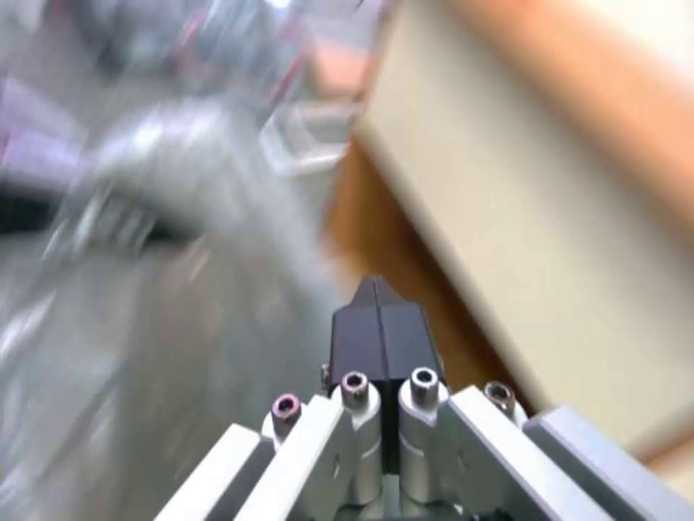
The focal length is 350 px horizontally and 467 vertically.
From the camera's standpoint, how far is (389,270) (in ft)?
2.109

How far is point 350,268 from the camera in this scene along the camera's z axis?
617 mm

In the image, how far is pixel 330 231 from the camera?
0.592 metres

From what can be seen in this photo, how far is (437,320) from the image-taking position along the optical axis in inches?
24.22

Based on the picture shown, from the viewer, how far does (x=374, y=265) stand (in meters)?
0.636
